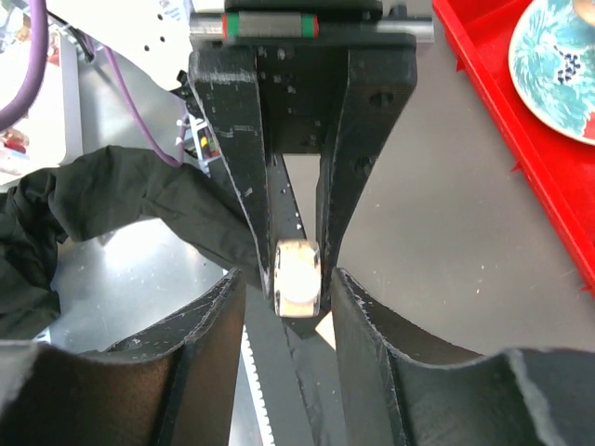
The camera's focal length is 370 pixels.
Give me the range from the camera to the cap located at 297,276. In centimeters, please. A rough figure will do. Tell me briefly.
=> In camera coordinates, the cap located at 297,276 has a depth of 16 cm.
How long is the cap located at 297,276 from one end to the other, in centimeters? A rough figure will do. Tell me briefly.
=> Lengthwise, the cap located at 297,276 comes in at around 4 cm.
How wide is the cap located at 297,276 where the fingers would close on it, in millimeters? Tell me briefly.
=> A grasp on the cap located at 297,276 requires a jaw opening of about 21 mm.
